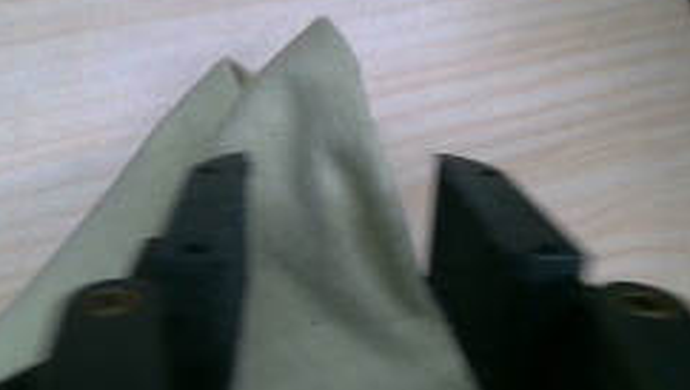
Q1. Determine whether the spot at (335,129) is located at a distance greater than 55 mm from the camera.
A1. yep

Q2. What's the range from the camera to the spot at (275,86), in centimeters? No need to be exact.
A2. Roughly 12 cm from the viewpoint.

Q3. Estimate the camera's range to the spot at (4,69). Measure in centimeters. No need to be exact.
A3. Depth: 14 cm.

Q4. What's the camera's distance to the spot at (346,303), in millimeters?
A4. Roughly 132 mm from the viewpoint.

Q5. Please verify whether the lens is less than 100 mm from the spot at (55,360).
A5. yep

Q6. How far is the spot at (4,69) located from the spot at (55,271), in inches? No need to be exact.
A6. It comes to 2 in.

